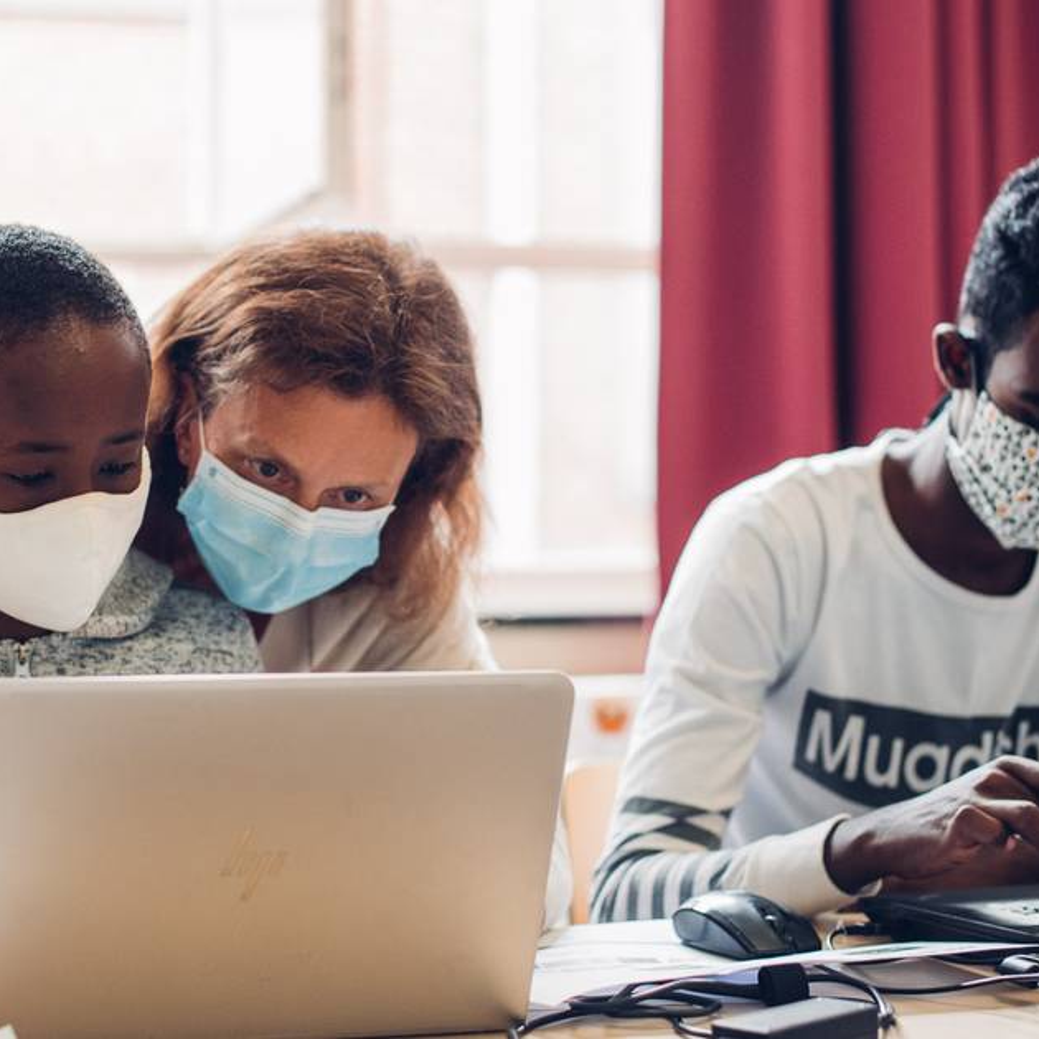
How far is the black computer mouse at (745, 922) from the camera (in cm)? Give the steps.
Endpoints: (671, 925), (815, 925)
True span ~ 10.3 cm
Span in pixels = 815 - 671 = 144 px
Focal length ~ 1690 px
Depth = focal length * true span / span in pixels = 1690 * 10.3 / 144 = 120.9 cm
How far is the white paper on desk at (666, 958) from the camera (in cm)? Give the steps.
Endpoints: (530, 1009), (1016, 945)
True span ~ 34.5 cm
Span in pixels = sqrt((1016 - 530)**2 + (1009 - 945)**2) = 490 px
Depth = focal length * true span / span in pixels = 1690 * 34.5 / 490 = 119.0 cm
